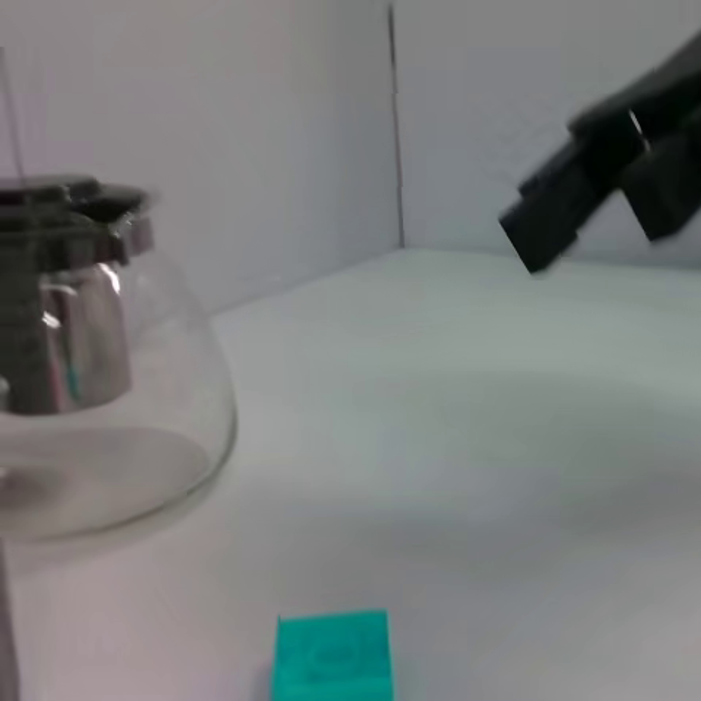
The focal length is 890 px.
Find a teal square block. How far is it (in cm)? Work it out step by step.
Location: (332, 657)
Endpoints: (273, 655), (390, 655)
Apparent span = 390 - 273 = 117 px
Physical span ~ 3.2 cm
Distance = focal length * physical span / apparent span = 890 * 3.2 / 117 = 24.3 cm
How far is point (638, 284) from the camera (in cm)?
69.0
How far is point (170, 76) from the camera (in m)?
0.56
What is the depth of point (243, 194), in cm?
63.5
